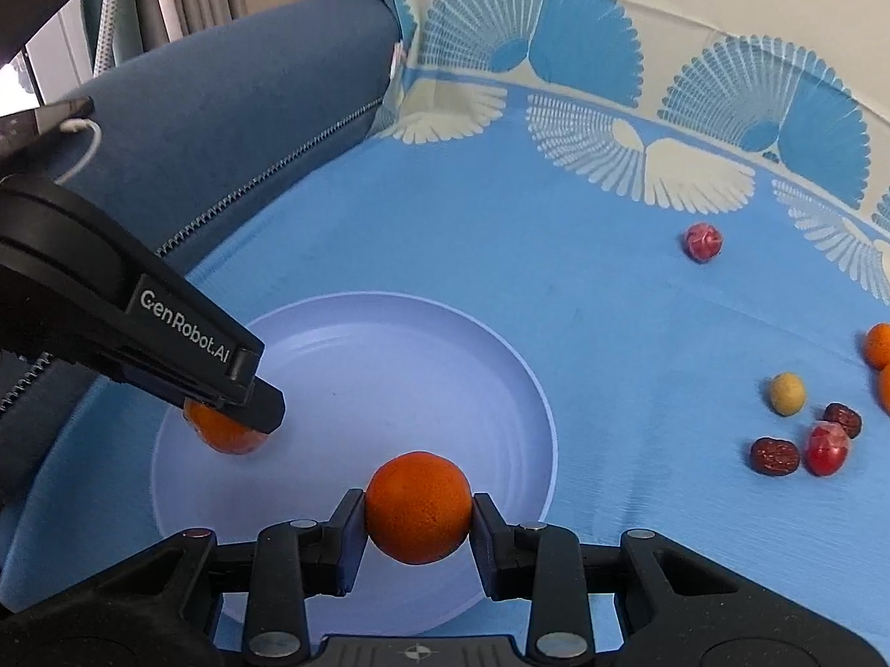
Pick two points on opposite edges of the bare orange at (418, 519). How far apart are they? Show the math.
Real size ≈ 3.1 cm
Edge pixels: (418, 452), (418, 564)
Size in the image = 564 - 452 = 112 px
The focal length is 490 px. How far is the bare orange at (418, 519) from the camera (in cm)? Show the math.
Distance from the camera = focal length · real size / size in the image = 490 · 3.1 / 112 = 13.6 cm
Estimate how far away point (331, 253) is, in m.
0.349
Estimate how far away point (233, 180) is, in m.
0.342
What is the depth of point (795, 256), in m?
0.337
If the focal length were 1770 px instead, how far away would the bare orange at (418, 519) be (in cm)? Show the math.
Distance from the camera = focal length · real size / size in the image = 1770 · 3.1 / 112 = 49.0 cm
